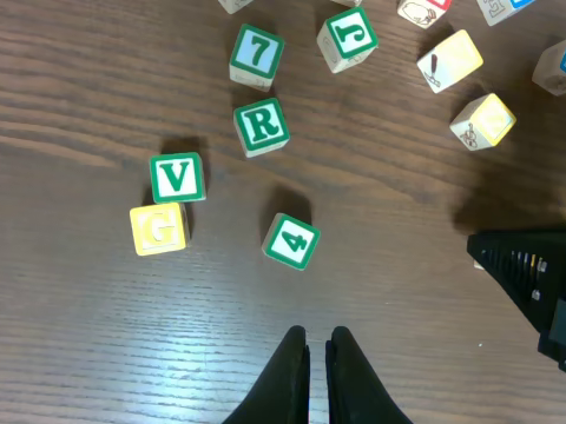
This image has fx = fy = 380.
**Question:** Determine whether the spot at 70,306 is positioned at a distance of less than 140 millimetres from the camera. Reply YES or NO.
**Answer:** NO

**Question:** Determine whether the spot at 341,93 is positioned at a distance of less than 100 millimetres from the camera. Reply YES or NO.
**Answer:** NO

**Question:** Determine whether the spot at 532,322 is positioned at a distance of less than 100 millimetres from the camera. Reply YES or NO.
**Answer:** NO

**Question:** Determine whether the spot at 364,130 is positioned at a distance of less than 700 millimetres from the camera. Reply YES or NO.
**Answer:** YES

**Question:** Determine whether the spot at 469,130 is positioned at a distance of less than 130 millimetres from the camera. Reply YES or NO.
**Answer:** NO

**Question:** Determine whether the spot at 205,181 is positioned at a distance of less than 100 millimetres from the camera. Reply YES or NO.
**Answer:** NO

